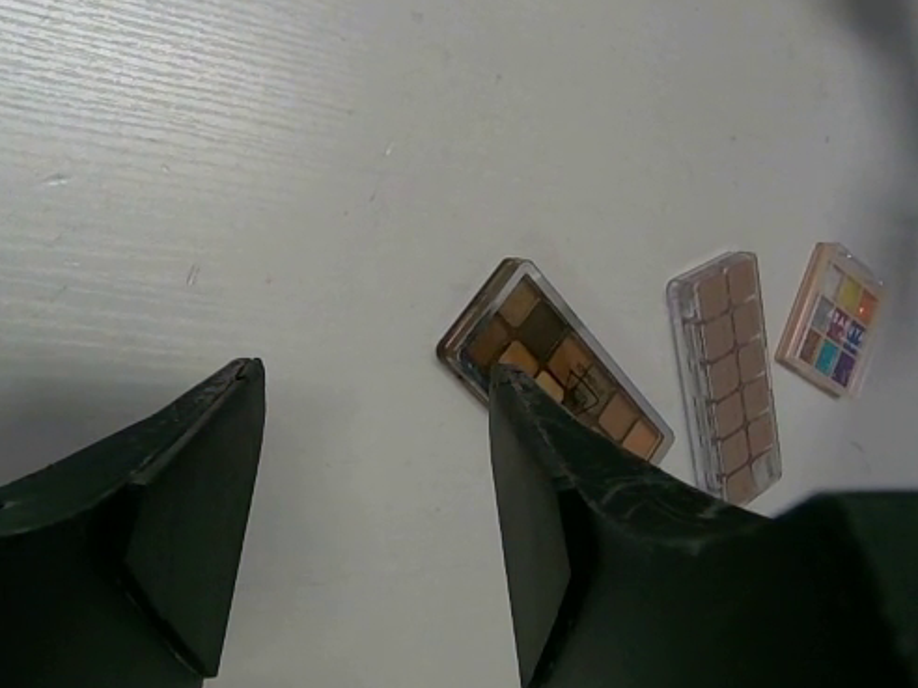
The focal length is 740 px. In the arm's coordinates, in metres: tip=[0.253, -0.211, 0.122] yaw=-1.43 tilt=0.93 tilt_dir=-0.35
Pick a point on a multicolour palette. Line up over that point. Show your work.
Multicolour palette: pixel (827, 344)
Where the gripper would land: (210, 316)
Gap right in the picture ≈ 0.341 m
Gap up in the picture ≈ -0.035 m
Picture right, in the arm's axes = (cos(yaw), sin(yaw)) = (cos(-1.43), sin(-1.43)) = (0.140, -0.990)
Picture up, in the arm's axes = (-sin(yaw), cos(yaw)) = (0.990, 0.140)
Move = gap right × picture right + gap up × picture up = 0.341 × (0.140, -0.990) + (-0.035) × (0.990, 0.140) = (0.013, -0.342) m
Goal = tip + move = (0.253, -0.211) + (0.013, -0.342) = (0.266, -0.553) m
Length of the move = √(0.013² + (-0.342)²) = 0.342 m
Lined up before the move (within 0.02 m)? 0.342 ≥ 0.02, so no
